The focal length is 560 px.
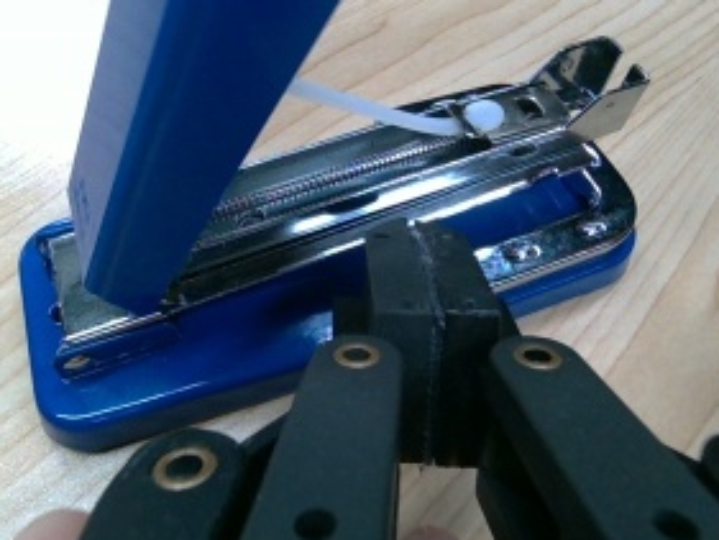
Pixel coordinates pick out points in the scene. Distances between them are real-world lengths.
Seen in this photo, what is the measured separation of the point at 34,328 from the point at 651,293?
0.134 metres

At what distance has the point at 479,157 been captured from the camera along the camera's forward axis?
11.8 cm

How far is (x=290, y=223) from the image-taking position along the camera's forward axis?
0.354 feet

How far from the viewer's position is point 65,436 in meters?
0.099

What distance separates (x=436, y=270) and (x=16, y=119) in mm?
133

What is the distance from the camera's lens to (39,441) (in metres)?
0.104

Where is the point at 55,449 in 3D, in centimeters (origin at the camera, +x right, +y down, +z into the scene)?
(-5.7, 3.4, 10.3)

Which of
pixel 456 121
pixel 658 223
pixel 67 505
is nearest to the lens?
pixel 67 505

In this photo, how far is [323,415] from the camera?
0.160 ft

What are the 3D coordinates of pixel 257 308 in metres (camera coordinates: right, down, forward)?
(-0.020, 0.007, 0.109)

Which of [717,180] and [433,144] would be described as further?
[717,180]

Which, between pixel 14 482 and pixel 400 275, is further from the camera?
pixel 14 482

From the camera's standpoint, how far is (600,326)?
0.126 m

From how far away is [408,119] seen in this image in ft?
0.394

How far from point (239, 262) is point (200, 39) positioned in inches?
2.02

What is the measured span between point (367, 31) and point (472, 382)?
0.145m

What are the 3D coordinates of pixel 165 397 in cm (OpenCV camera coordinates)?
(-3.5, 2.3, 10.0)

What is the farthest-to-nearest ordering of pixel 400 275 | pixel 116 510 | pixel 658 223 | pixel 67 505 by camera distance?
pixel 658 223 → pixel 67 505 → pixel 400 275 → pixel 116 510

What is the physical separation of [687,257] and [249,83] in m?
0.121

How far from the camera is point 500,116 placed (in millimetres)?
122

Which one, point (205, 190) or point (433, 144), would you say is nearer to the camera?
point (205, 190)

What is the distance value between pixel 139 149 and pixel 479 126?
0.074 meters

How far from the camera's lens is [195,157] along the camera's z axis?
7.4 cm
